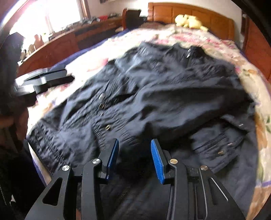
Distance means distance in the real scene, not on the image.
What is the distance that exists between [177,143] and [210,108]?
3.77 inches

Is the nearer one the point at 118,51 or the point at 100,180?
the point at 100,180

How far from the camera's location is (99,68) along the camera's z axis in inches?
20.06

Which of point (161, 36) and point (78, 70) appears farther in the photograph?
point (161, 36)

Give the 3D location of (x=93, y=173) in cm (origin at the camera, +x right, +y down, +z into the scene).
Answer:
(-2.8, 3.8, 5.9)

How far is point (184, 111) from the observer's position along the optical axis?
17.3 cm

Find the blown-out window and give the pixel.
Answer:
[51, 18]

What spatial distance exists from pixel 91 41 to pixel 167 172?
159.7 centimetres

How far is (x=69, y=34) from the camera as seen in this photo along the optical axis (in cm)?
78.6

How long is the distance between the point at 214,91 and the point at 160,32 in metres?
1.19

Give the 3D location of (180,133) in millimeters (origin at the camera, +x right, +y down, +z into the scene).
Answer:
(73, 29, 161)

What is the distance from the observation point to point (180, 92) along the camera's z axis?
186 mm

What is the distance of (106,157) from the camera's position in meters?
0.08

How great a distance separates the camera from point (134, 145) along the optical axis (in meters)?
0.15

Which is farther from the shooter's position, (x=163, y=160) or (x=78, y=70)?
(x=78, y=70)

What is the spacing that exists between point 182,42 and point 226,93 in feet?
2.66

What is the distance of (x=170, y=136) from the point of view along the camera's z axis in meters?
0.16

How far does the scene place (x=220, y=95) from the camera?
7.01 inches
